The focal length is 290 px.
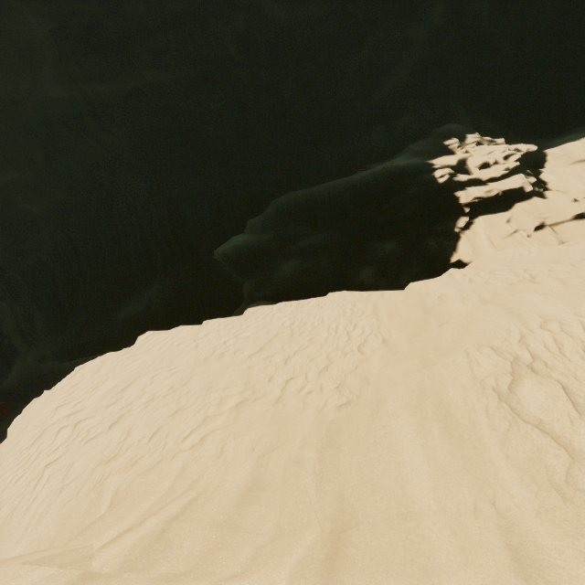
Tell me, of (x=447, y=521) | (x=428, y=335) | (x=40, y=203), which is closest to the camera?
(x=447, y=521)

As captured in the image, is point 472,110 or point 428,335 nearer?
point 428,335

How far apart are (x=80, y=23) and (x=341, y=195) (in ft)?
60.4

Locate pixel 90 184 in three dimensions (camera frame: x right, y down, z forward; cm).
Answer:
(-1526, -816, 2205)

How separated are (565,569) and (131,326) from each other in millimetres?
24444

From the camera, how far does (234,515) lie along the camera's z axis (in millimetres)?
3660

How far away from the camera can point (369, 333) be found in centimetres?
838

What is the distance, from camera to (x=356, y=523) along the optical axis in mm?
2633

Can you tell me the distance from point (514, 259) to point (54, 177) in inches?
1090

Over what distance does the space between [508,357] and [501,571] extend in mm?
2078

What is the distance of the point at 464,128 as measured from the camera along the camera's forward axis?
1864cm

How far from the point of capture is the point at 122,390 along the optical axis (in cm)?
823

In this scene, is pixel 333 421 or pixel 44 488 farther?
pixel 44 488

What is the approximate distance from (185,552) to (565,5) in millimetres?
30232

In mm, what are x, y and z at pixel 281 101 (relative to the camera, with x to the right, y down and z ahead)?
(-776, -12940, 19859)

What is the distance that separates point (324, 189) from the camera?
18.8m

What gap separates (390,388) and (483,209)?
52.6 feet

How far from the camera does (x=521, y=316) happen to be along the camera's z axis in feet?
12.4

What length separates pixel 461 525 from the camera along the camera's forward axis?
217 cm

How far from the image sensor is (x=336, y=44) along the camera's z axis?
18828 millimetres

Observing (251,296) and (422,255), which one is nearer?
(422,255)

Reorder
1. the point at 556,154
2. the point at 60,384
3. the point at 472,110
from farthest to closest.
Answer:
the point at 472,110
the point at 556,154
the point at 60,384

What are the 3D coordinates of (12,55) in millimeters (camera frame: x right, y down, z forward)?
(-17510, -14825, 18281)
